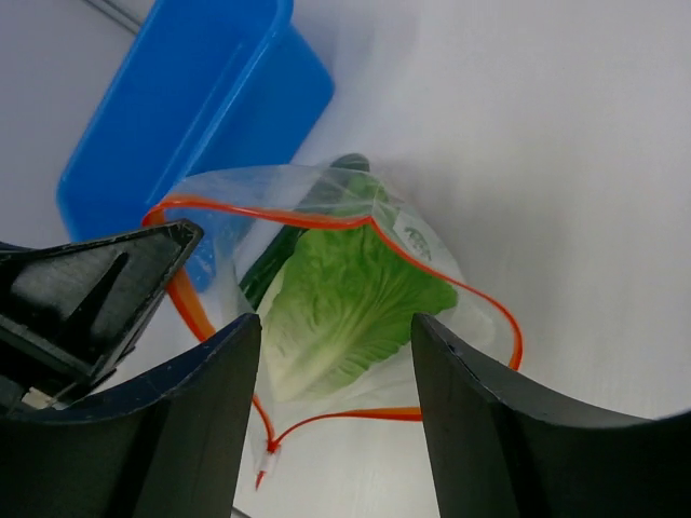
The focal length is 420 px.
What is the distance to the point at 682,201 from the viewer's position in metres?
0.279

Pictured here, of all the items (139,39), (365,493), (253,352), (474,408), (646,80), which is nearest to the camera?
(474,408)

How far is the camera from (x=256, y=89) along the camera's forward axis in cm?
42.5

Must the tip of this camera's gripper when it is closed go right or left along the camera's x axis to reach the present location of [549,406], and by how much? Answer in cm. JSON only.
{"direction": "right", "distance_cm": 3.9}

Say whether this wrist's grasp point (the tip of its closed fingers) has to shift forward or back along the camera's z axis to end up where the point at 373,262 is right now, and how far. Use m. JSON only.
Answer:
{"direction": "forward", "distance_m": 0.103}

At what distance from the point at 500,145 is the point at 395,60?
0.173 meters

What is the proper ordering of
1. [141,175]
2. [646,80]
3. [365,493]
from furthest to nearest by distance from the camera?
[141,175]
[365,493]
[646,80]

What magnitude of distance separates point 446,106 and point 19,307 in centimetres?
37.1

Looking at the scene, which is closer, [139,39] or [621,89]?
[621,89]

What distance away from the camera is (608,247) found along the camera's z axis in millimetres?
298

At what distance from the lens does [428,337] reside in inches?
4.88

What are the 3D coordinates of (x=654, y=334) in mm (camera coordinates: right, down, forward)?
(201, 46, 271)

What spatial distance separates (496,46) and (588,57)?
0.085m

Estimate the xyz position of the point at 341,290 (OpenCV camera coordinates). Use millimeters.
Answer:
(-2, 17, 260)

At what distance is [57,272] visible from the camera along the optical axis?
195mm

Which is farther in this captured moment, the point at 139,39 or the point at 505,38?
the point at 139,39

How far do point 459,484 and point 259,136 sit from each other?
43.4 cm

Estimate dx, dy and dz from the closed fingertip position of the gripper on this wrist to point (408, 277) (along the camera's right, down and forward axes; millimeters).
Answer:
(42, -11, 106)

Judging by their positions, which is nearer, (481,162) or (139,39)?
(481,162)

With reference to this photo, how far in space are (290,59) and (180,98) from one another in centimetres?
29.0

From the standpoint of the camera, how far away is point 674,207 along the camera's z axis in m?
0.281

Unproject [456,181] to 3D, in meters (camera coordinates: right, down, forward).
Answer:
(0.100, -0.073, 0.383)

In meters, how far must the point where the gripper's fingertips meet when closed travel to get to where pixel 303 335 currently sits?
0.132

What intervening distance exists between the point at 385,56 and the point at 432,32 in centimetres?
5.7

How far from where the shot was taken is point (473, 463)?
82 mm

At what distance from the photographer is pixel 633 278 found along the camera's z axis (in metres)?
0.285

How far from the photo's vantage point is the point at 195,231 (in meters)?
0.209
